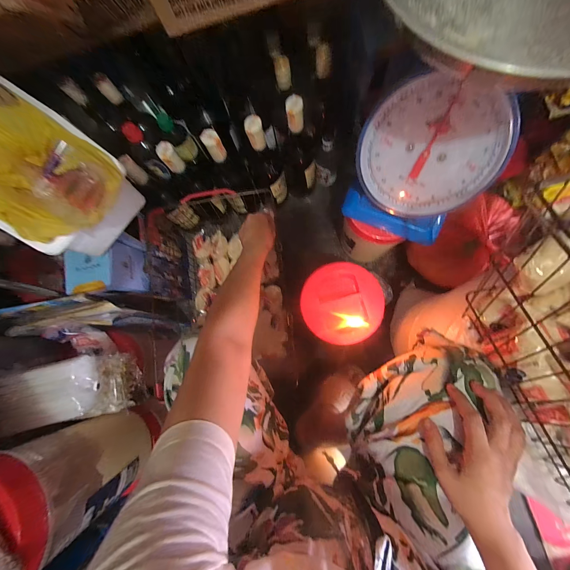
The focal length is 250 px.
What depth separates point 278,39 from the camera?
0.535m

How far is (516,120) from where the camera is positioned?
31.9cm

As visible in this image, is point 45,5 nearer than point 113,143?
Yes

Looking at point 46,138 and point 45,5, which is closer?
point 45,5

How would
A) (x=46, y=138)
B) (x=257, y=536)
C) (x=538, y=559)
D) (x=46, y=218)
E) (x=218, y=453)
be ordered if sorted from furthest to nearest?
(x=538, y=559), (x=46, y=138), (x=46, y=218), (x=257, y=536), (x=218, y=453)

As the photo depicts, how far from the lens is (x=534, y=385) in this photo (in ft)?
0.910

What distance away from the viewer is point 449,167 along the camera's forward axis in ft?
1.280

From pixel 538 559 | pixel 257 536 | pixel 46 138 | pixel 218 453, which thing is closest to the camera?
pixel 218 453

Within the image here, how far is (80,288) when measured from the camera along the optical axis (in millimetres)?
473

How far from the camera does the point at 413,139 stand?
15.08 inches

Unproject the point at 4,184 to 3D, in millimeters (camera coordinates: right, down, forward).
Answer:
(-431, -154, 378)

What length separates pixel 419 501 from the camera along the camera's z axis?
310 millimetres

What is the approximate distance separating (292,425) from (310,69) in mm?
853

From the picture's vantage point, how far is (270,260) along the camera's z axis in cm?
65.0

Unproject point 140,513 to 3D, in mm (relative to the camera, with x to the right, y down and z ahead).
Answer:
(-85, 135, 145)

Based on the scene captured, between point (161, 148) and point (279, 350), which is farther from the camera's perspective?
point (279, 350)

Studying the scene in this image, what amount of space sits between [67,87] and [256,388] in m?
0.730

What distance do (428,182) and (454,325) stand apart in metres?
0.240

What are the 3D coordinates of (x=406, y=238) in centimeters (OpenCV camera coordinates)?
(24.6, -9.4, 49.9)

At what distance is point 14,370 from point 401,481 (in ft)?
2.187

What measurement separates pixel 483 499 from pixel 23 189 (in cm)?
74.6

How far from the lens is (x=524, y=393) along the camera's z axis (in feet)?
0.935

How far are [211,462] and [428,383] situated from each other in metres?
0.289
